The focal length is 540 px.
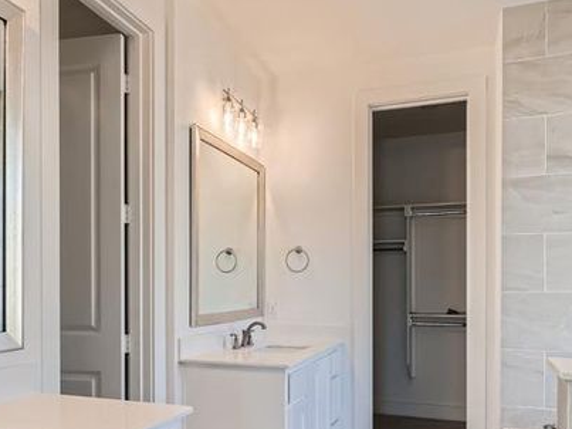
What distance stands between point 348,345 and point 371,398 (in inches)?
14.4

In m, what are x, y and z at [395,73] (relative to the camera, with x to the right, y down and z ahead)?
(0.68, -0.86, 3.59)

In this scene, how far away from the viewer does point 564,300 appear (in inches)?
109

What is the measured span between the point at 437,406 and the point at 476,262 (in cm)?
201

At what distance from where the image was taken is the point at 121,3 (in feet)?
7.62

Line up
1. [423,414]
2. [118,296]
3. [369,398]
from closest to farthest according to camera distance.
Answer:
[118,296] < [369,398] < [423,414]

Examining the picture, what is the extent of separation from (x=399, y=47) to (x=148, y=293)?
217 centimetres

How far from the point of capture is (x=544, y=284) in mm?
2819

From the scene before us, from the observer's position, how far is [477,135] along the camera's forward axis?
11.0ft

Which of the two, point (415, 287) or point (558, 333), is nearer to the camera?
point (558, 333)

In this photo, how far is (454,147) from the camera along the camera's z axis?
16.1 ft

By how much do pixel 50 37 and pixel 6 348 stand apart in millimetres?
1035

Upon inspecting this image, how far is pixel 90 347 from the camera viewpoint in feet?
7.82

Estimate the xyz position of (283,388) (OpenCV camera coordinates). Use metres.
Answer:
(-0.02, 0.81, 2.39)

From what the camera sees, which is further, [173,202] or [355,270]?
[355,270]

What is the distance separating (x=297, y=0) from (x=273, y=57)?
0.74m

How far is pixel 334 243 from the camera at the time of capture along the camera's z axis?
3.53 metres

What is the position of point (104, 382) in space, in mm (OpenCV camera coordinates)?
(-831, 772, 2325)

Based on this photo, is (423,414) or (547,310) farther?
(423,414)

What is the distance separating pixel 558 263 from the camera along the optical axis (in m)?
2.81

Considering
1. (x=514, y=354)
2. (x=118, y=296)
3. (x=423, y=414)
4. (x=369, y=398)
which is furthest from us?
(x=423, y=414)

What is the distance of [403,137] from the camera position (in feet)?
16.6

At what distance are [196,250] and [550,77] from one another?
2.02 meters
